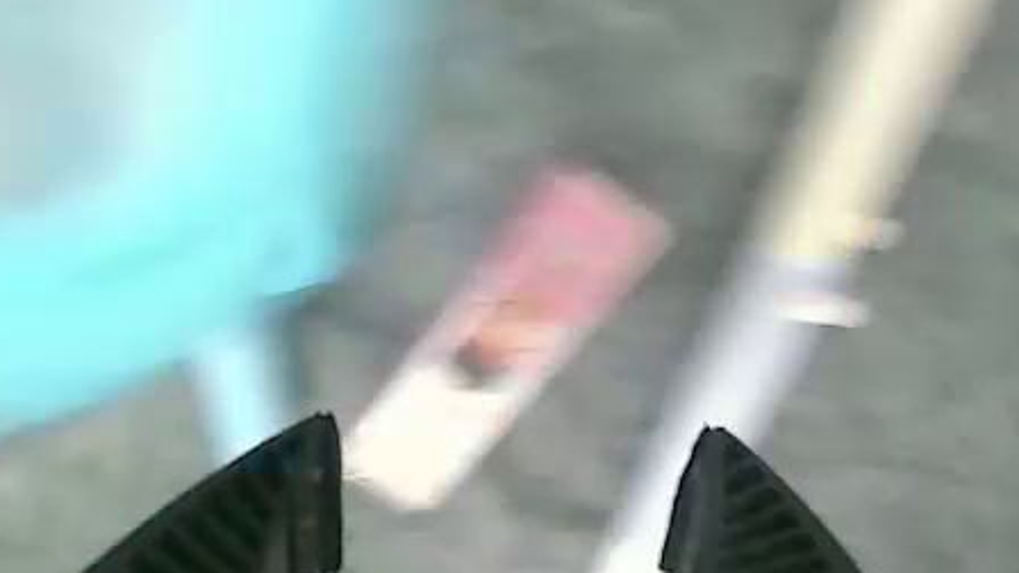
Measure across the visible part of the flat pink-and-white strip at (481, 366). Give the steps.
Real size ≈ 6.5 cm
Endpoints: (379, 497), (622, 188)
Size in the image = √((622 - 379)² + (497 - 188)²) = 393 px
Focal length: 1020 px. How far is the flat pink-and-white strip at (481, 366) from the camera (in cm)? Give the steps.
Distance = focal length × real size / size in the image = 1020 × 6.5 / 393 = 16.9 cm
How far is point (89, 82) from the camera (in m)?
0.15
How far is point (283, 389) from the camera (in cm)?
17.0
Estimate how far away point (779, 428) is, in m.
0.17
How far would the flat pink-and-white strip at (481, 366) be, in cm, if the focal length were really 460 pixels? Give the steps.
Distance = focal length × real size / size in the image = 460 × 6.5 / 393 = 7.6 cm
